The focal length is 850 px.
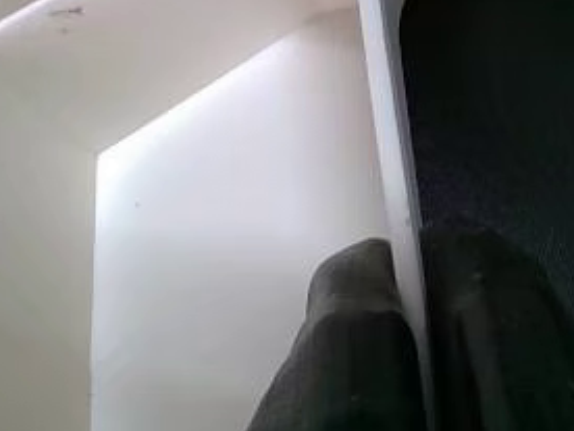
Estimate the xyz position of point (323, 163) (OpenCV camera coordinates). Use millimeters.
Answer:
(6, -8, 136)

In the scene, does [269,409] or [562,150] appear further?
[562,150]

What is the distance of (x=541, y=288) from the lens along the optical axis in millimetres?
75

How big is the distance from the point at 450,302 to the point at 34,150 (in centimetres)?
8.7

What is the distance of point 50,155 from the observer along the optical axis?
14.2 centimetres

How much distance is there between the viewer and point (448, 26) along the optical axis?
0.457 feet

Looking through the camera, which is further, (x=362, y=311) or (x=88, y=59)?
(x=88, y=59)

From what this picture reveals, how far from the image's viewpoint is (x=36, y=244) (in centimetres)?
13.4

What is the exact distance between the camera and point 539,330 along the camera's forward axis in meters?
0.068

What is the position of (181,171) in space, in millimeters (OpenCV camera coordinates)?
(-18, -7, 146)

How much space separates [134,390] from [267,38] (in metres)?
0.063

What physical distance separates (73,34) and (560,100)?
0.077 meters

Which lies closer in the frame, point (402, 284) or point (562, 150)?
point (402, 284)

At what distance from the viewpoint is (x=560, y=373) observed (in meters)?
0.064

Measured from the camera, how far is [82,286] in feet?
0.462

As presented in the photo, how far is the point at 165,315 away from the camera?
0.137 metres

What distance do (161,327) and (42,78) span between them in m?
0.044

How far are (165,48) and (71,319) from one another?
0.046 metres

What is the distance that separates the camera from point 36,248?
0.134 meters

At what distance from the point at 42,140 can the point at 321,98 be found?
0.151 ft

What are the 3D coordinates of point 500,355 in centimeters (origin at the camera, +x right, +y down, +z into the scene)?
(1.7, 1.1, 6.6)
